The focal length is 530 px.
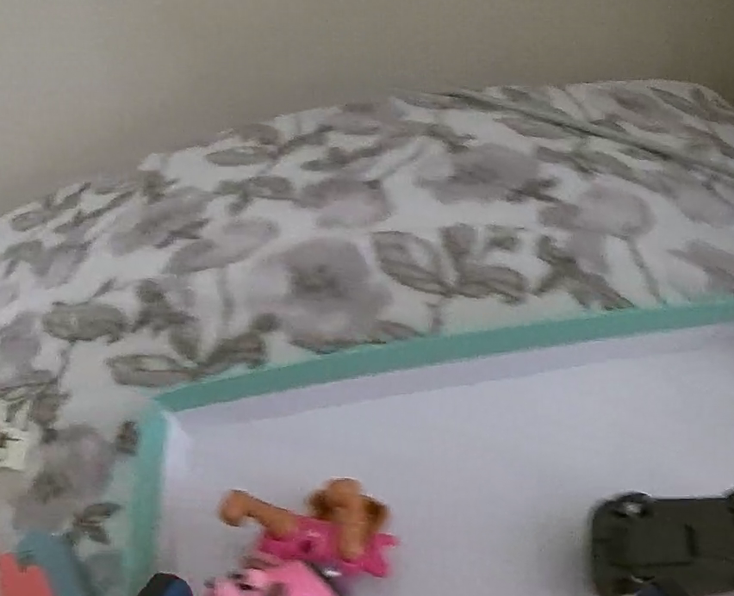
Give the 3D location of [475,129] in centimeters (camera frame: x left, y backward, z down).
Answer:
(-7.3, -35.8, -12.2)

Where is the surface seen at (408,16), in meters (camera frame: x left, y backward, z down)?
(-0.029, -0.406, -0.243)

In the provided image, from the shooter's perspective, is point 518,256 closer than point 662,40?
Yes

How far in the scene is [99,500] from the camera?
21.2 centimetres

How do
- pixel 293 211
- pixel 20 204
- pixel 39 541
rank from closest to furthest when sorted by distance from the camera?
pixel 39 541
pixel 293 211
pixel 20 204

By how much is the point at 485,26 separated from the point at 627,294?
293 mm

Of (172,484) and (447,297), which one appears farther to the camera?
(447,297)

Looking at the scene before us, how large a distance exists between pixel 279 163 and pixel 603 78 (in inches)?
12.09

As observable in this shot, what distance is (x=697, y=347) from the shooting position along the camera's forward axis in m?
0.207

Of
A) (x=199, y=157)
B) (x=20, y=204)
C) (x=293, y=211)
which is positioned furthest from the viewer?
(x=20, y=204)

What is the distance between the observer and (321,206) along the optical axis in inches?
12.64

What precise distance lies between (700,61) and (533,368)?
42.9 cm

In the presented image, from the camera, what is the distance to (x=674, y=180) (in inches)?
11.72

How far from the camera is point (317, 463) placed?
7.98 inches

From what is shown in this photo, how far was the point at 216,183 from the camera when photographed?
1.198ft

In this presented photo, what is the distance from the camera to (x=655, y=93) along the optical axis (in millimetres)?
382

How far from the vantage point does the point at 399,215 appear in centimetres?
30.3

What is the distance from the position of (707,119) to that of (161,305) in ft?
1.378

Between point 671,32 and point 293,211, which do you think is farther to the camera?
point 671,32

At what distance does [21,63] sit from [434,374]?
470 millimetres

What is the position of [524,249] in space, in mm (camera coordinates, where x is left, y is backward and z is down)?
(-79, -264, -27)

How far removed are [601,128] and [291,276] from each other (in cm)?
23.7

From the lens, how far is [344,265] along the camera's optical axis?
0.274 m
